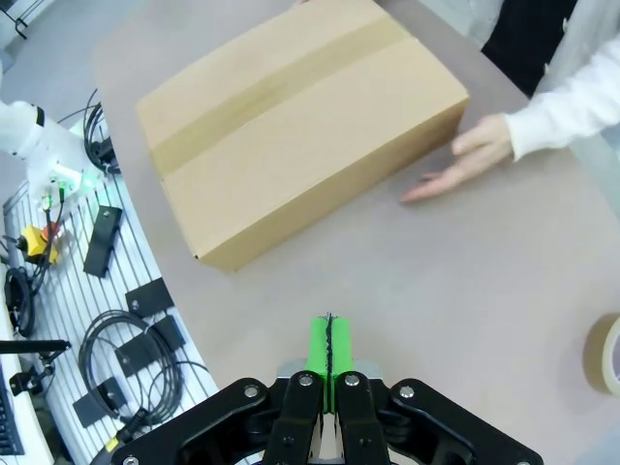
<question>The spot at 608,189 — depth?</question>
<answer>The spot at 608,189 lies at roughly 121.1 centimeters from the camera.</answer>
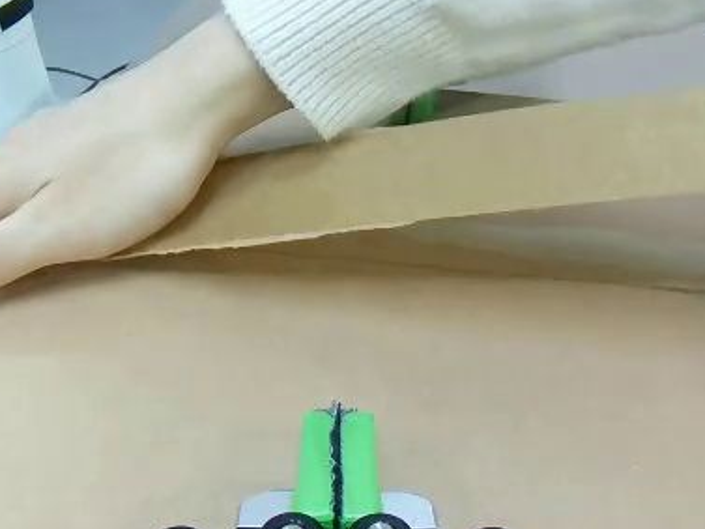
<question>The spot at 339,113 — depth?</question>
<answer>The spot at 339,113 lies at roughly 21.3 centimeters from the camera.</answer>
